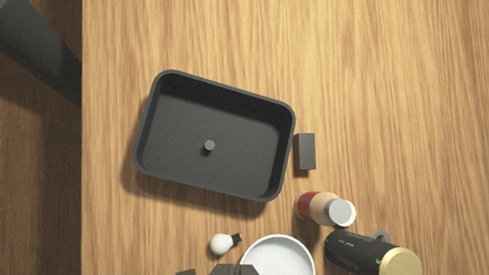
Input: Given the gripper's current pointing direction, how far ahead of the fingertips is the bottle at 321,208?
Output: I'd say 8.4 inches.
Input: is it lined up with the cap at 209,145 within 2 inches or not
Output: No
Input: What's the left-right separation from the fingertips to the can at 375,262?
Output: That's 6.1 inches to the right.
